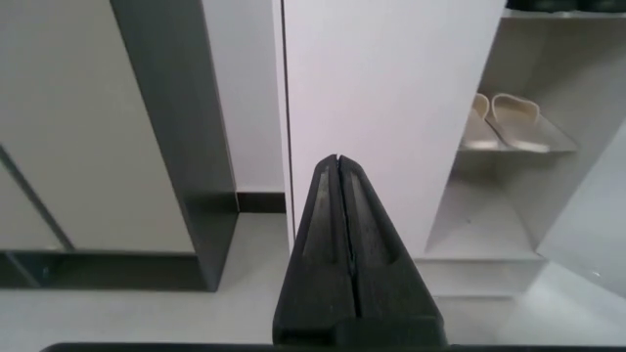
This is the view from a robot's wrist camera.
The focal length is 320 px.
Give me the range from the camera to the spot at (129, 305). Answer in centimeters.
76.1 cm
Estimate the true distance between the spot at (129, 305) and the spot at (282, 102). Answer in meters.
0.631 m
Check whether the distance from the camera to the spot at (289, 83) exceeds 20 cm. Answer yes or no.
yes
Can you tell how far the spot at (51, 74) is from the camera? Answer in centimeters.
44.6 cm
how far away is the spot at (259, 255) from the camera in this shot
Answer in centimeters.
86.4 cm
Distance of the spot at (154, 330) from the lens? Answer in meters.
0.719 m
